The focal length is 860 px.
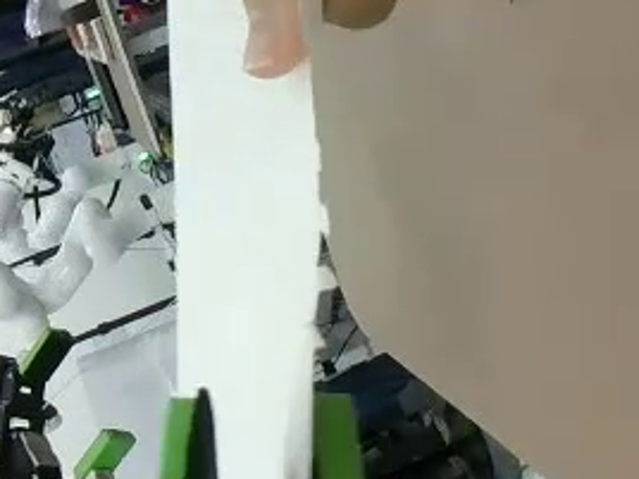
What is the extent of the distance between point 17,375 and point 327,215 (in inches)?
16.93

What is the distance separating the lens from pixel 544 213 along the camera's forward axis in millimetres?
483

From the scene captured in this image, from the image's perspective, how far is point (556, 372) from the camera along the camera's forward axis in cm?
54.3

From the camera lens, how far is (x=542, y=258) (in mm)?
504

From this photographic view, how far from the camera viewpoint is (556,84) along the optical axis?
0.42 meters

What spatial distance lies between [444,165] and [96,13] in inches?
74.93

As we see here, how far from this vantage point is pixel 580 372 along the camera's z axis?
0.51 meters

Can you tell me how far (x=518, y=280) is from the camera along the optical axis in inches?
21.46

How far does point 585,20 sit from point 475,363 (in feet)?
1.16

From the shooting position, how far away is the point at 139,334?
121.85 inches

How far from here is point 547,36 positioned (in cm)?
41.0

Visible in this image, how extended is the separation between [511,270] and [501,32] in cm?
16.9

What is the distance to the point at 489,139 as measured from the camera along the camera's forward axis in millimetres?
511

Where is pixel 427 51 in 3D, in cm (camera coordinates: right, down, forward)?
(6.9, -11.9, 53.8)

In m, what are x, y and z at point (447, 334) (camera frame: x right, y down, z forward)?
(0.106, 0.079, 0.710)

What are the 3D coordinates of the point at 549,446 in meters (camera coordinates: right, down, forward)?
(0.165, 0.148, 0.593)
